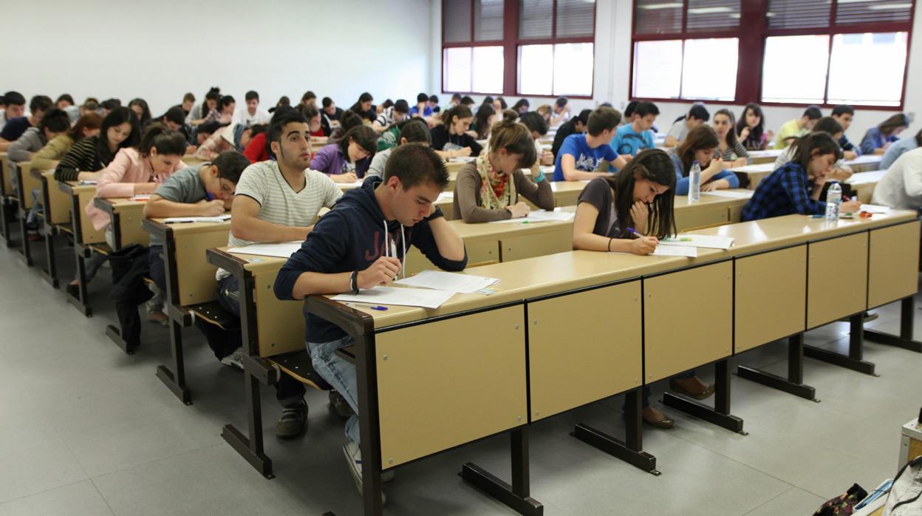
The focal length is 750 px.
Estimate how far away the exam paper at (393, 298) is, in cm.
218.2
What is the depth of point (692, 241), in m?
3.049
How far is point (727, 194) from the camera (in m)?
4.602
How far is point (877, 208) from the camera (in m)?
4.076
